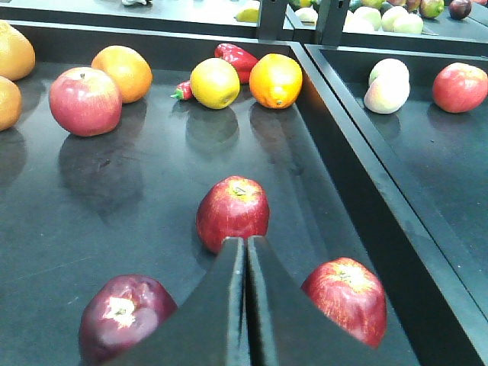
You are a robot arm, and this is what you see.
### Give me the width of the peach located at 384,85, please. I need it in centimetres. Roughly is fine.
7

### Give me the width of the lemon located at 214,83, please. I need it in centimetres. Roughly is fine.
8

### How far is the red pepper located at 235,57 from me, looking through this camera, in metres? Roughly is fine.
0.72

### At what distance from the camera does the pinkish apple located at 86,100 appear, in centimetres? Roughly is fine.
50

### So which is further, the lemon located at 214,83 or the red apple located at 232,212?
lemon

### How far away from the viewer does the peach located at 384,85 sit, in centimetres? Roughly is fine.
67

